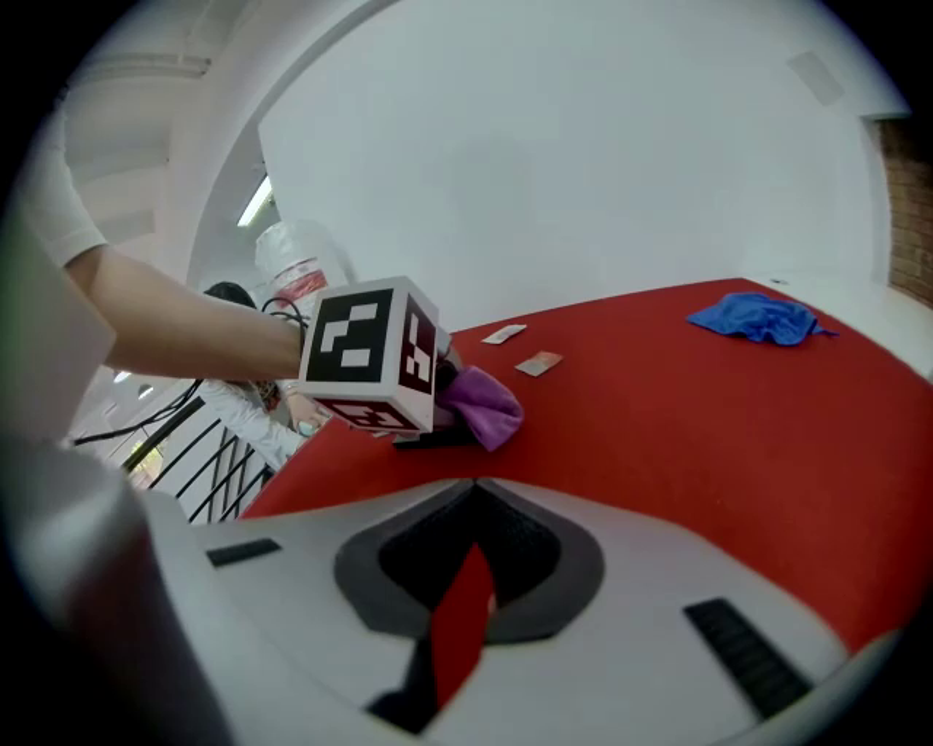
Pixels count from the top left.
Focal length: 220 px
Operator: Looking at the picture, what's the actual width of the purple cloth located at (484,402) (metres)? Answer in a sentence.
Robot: The purple cloth located at (484,402) has a width of 0.058 metres.
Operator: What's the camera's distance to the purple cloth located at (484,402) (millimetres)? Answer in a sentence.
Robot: Looking through the camera, the purple cloth located at (484,402) is about 251 millimetres away.
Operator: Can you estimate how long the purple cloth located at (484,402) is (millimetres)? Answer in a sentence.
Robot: The real-world length of the purple cloth located at (484,402) comes to approximately 90 millimetres.
